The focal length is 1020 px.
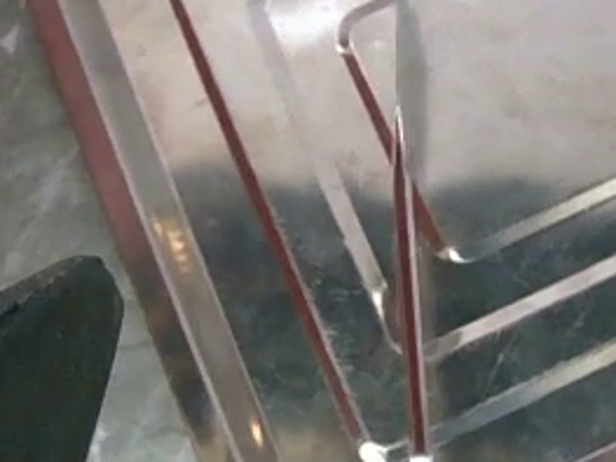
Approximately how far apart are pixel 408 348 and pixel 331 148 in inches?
2.60

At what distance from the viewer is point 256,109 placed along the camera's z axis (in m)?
0.323

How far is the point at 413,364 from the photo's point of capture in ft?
0.973

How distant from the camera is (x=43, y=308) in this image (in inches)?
5.23

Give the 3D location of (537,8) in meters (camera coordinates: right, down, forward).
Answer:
(0.073, -0.070, 0.312)

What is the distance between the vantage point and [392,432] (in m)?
0.297

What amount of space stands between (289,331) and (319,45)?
90 mm

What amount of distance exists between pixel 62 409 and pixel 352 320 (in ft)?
0.564

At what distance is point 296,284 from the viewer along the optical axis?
0.310 metres

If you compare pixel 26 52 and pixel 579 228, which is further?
pixel 26 52

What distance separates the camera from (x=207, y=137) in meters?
0.324

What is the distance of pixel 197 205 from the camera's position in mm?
320

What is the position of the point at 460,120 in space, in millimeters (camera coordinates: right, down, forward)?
(48, -34, 310)

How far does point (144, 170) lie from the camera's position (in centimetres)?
32.3

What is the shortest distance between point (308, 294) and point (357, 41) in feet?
0.267

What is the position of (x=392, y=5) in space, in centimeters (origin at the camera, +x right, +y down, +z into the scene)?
(2.8, -7.2, 32.1)

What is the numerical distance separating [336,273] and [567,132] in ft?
0.270

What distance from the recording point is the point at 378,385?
0.301 metres

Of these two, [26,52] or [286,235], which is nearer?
[286,235]

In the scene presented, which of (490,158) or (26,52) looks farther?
(26,52)

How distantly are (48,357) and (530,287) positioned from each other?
0.189 meters
